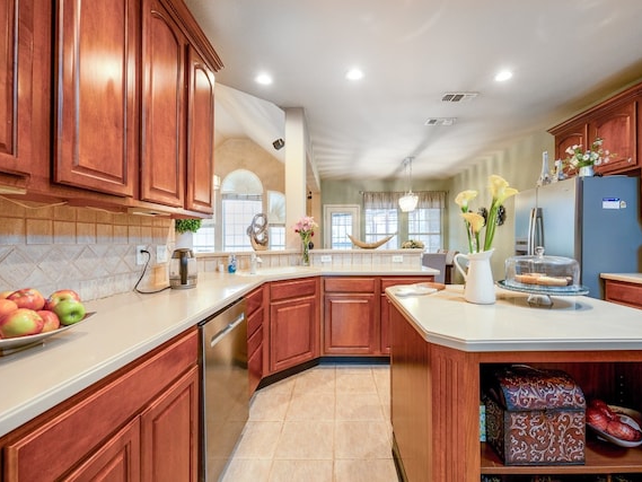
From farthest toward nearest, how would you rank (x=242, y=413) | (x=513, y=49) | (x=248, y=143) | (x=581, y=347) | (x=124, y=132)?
1. (x=248, y=143)
2. (x=513, y=49)
3. (x=242, y=413)
4. (x=124, y=132)
5. (x=581, y=347)

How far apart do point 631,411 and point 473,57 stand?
8.65 ft

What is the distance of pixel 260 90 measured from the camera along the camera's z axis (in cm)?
318

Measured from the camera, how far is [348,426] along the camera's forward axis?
1.94 metres

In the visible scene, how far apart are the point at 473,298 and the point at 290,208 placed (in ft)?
8.32

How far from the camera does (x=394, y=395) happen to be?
1588mm

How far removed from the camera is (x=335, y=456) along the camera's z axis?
1.67 meters

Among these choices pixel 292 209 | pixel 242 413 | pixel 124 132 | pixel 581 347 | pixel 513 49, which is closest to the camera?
pixel 581 347

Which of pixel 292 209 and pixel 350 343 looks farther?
pixel 292 209

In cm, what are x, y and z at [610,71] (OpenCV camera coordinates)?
(268, -157, 267)

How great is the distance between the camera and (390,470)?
1563 mm

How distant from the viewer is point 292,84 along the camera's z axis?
9.88 ft

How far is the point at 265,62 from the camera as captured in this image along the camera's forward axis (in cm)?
264

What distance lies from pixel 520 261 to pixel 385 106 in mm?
2815

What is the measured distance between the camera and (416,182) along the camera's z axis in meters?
7.89

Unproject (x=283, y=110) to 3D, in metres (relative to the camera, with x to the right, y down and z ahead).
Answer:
(-0.44, -1.58, 3.64)

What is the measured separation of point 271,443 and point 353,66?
297 centimetres

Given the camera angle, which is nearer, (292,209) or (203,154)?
(203,154)

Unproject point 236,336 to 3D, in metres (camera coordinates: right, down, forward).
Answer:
(-0.47, 0.53, 1.69)

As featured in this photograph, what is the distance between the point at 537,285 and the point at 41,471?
152 centimetres

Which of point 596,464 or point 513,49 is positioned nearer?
point 596,464

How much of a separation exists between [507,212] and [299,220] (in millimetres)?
3822

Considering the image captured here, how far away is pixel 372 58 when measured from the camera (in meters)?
2.55
